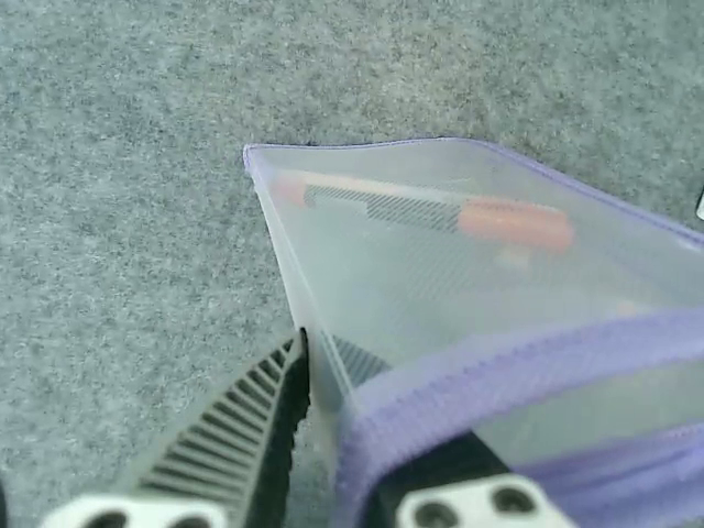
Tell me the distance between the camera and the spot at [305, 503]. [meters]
Its depth is about 0.261 m.

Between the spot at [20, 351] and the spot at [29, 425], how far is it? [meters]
Just about 0.037 m.

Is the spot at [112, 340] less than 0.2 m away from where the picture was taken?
No.

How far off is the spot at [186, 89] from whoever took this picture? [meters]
About 0.265 m.

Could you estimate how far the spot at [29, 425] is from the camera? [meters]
0.246 m.

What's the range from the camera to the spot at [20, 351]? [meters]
About 0.248 m from the camera.

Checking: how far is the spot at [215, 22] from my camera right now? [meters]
Around 0.269 m.

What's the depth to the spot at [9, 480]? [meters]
That's 0.243 m.

